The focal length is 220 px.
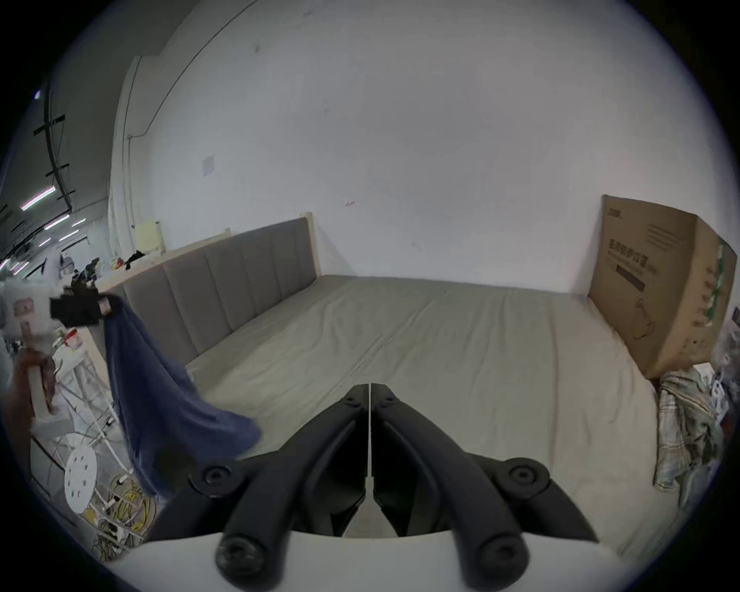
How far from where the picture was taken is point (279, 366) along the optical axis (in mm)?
572

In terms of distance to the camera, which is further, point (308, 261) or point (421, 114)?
point (308, 261)

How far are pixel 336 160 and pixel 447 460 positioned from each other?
1218 millimetres

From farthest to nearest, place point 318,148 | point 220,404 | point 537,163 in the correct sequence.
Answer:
point 318,148 → point 537,163 → point 220,404

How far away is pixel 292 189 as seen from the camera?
1.162 m

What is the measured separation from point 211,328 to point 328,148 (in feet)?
3.338

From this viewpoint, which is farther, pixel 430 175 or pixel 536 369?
pixel 430 175

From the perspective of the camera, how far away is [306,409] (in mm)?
436

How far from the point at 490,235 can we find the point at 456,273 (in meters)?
0.248

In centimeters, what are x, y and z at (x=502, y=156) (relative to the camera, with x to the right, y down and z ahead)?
(55.2, -58.5, 68.6)

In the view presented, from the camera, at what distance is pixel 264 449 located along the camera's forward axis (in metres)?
0.336

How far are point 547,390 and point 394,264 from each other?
0.886 meters

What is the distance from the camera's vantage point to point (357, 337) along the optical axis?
0.677 meters

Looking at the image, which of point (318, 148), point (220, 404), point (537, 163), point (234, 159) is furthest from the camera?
point (234, 159)

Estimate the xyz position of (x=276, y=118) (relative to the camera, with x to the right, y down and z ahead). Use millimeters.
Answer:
(-579, -1101, 980)

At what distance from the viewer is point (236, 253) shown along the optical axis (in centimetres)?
76.2

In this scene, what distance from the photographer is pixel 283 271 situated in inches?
40.06

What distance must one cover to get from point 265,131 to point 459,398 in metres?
1.678

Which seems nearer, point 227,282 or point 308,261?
point 227,282

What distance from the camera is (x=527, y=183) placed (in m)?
0.689

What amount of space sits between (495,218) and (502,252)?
156mm

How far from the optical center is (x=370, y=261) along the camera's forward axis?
3.812 feet

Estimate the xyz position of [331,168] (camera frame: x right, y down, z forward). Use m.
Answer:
(-0.204, -0.673, 1.018)
